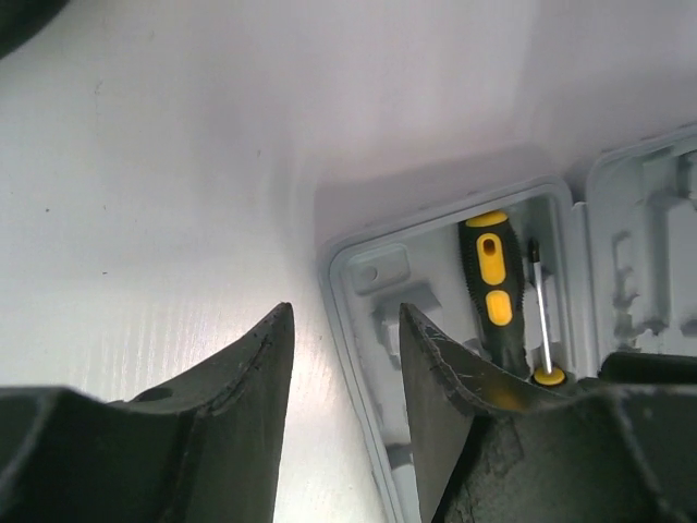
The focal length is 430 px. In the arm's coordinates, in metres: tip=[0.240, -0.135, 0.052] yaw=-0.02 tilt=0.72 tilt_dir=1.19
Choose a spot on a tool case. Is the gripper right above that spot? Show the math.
Tool case: pixel (618, 247)
Where the gripper would land: (318, 285)
Gap right in the picture: about 0.163 m
Gap up in the picture: about 0.009 m
Picture right, in the arm's axes = (cos(yaw), sin(yaw)) = (cos(-0.02), sin(-0.02)) = (1.000, -0.020)
Picture up, in the arm's axes = (-sin(yaw), cos(yaw)) = (0.020, 1.000)
Move = gap right * picture right + gap up * picture up = 0.163 * (1.000, -0.020) + 0.009 * (0.020, 1.000) = (0.163, 0.006) m
Goal = tip + move = (0.240, -0.135) + (0.163, 0.006) = (0.403, -0.129) m
Distance to move = sqrt(0.163^2 + 0.006^2) = 0.163 m
Lined up (within 0.02 m)? 0.163 >= 0.02, so no
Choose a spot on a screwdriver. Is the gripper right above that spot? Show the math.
Screwdriver: pixel (490, 250)
Where the gripper would land: (318, 285)
Gap right in the picture: about 0.073 m
Gap up in the picture: about 0.015 m
Picture right, in the arm's axes = (cos(yaw), sin(yaw)) = (cos(-0.02), sin(-0.02)) = (1.000, -0.020)
Picture up, in the arm's axes = (-sin(yaw), cos(yaw)) = (0.020, 1.000)
Move = gap right * picture right + gap up * picture up = 0.073 * (1.000, -0.020) + 0.015 * (0.020, 1.000) = (0.073, 0.014) m
Goal = tip + move = (0.240, -0.135) + (0.073, 0.014) = (0.313, -0.121) m
Distance to move = sqrt(0.073^2 + 0.014^2) = 0.074 m
Lined up (within 0.02 m)? 0.074 >= 0.02, so no
